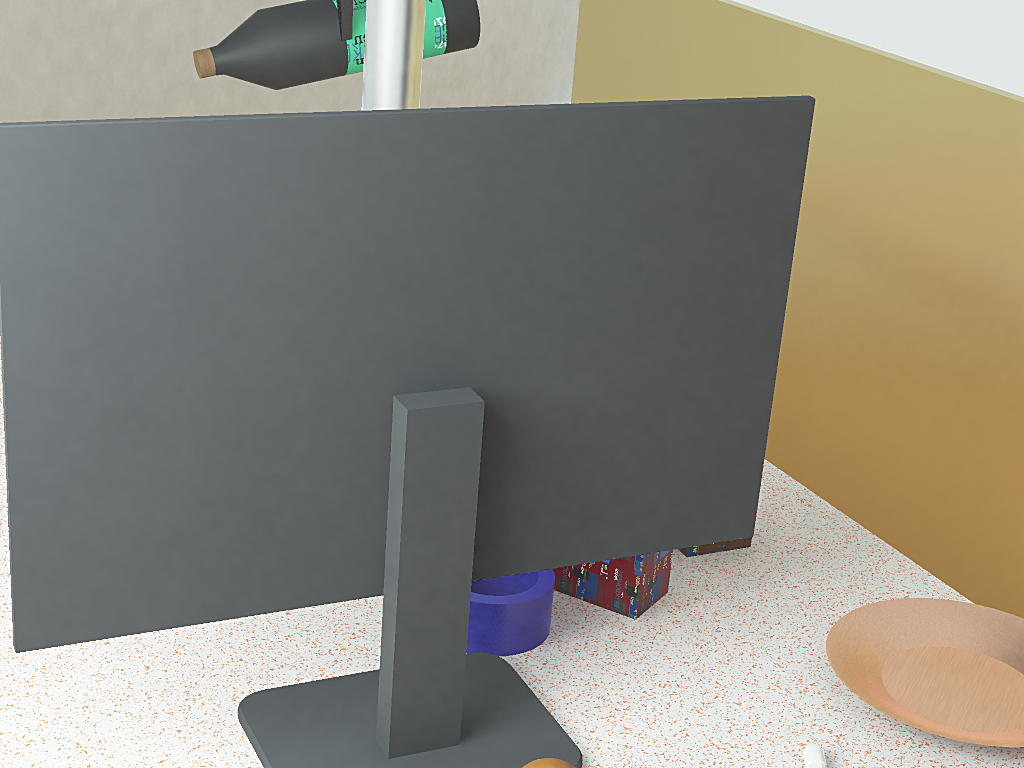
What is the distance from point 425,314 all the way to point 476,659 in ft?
1.137

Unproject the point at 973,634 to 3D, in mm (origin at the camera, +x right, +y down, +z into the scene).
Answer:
(388, 210, 1448)

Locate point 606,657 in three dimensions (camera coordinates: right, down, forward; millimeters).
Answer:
(76, 221, 1391)

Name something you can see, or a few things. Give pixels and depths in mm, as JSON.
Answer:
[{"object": "plate", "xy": [936, 666], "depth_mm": 1408}]

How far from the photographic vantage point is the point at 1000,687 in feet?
4.543

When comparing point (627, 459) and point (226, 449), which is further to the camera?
point (627, 459)

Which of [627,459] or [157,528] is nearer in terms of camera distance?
[157,528]

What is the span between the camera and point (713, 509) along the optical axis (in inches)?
51.06

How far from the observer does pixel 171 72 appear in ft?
15.991

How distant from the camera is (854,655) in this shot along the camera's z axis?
1.396 metres

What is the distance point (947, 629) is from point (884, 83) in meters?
0.817

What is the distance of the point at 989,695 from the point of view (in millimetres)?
1372

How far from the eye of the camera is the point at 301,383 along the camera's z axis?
111.0cm

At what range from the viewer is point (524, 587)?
1.441 metres

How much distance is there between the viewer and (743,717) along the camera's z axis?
1324 mm

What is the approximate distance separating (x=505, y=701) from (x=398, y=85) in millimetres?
592

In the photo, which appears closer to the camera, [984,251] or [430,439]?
[430,439]

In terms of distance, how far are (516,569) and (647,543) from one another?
10.7 centimetres
